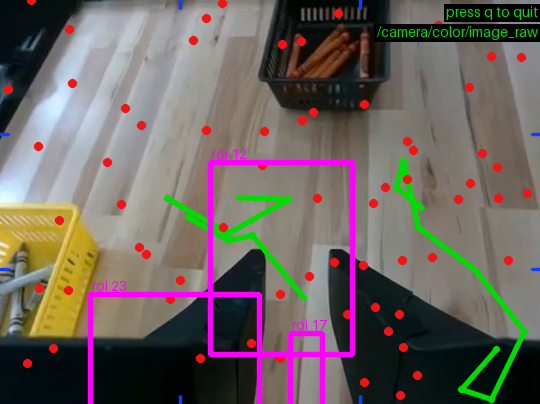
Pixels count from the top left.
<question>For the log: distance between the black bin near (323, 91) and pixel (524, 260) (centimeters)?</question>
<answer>21.2</answer>
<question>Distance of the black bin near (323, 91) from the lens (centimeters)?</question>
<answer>33.3</answer>
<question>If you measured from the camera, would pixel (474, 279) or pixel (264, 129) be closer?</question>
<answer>pixel (474, 279)</answer>
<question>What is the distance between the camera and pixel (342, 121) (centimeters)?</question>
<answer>35.6</answer>
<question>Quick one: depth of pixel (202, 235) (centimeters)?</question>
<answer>32.0</answer>
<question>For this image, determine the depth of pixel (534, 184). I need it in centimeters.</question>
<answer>29.9</answer>
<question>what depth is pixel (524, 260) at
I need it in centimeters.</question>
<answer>27.2</answer>
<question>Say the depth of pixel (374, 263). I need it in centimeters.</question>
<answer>28.7</answer>
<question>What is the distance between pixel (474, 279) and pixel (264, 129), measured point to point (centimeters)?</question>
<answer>22.6</answer>
